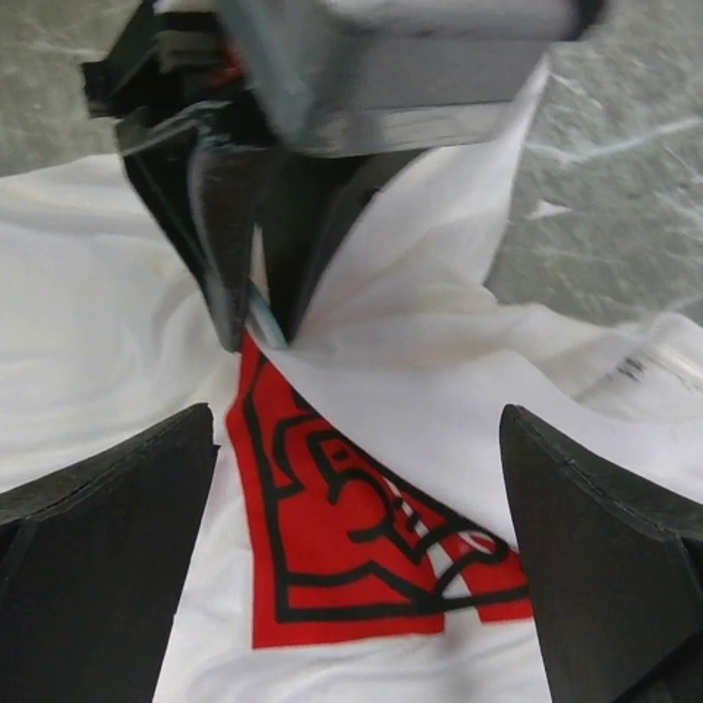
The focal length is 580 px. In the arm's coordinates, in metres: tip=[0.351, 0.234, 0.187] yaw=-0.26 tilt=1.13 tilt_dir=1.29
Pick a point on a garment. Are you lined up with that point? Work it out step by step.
Garment: pixel (53, 328)
Where the gripper would land, going straight down: (359, 461)
Offset right in the picture ≈ -0.177 m
Offset up in the picture ≈ 0.075 m
Picture right, in the arm's axes = (cos(yaw), sin(yaw)) = (cos(-0.26), sin(-0.26)) = (0.966, -0.257)
Picture up, in the arm's axes = (-sin(yaw), cos(yaw)) = (0.257, 0.966)
Move = offset right · picture right + offset up · picture up = -0.177 · (0.966, -0.257) + 0.075 · (0.257, 0.966) = (-0.152, 0.118) m
New position = tip + move = (0.351, 0.234) + (-0.152, 0.118) = (0.199, 0.352) m
Length of the move = √((-0.152)² + 0.118²) = 0.192 m
Lined up (within 0.02 m)? 0.192 ≥ 0.02, so no
